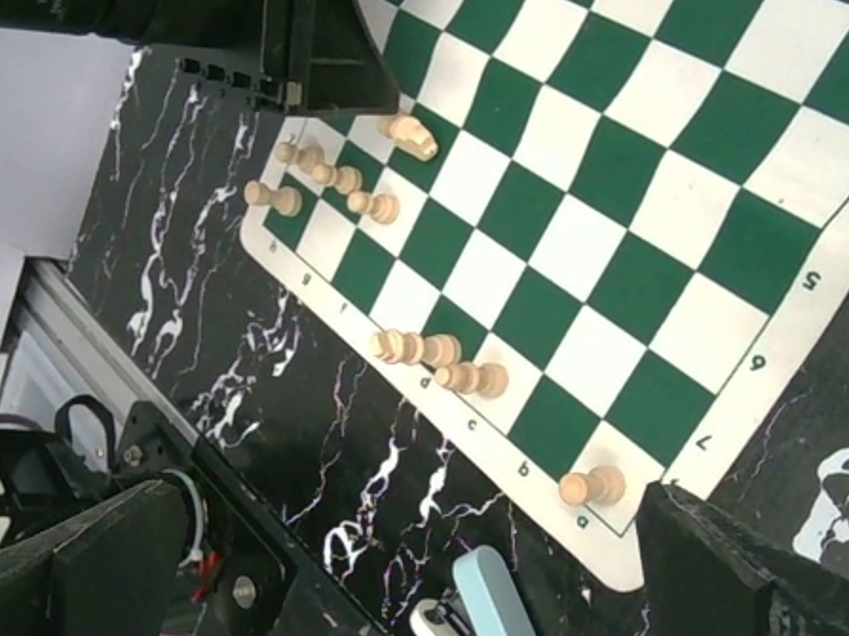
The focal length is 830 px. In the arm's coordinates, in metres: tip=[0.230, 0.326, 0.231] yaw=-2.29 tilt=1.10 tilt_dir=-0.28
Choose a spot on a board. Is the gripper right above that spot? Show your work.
Board: at (690, 101)
Spot straight below the gripper: (787, 474)
Error right in the image ~ -0.030 m
Error up in the image ~ 0.153 m
Image right, in the arm's axes = (cos(yaw), sin(yaw)) = (cos(-2.29), sin(-2.29)) = (-0.659, -0.752)
Image up, in the arm's axes = (-sin(yaw), cos(yaw)) = (0.752, -0.659)
Move = error right * image right + error up * image up = -0.030 * (-0.659, -0.752) + 0.153 * (0.752, -0.659) = (0.135, -0.078) m
Goal = tip + move = (0.230, 0.326) + (0.135, -0.078) = (0.365, 0.248) m
Length of the move = sqrt(0.135**2 + (-0.078)**2) = 0.156 m
Lined up (within 0.02 m)? 0.156 >= 0.02, so no
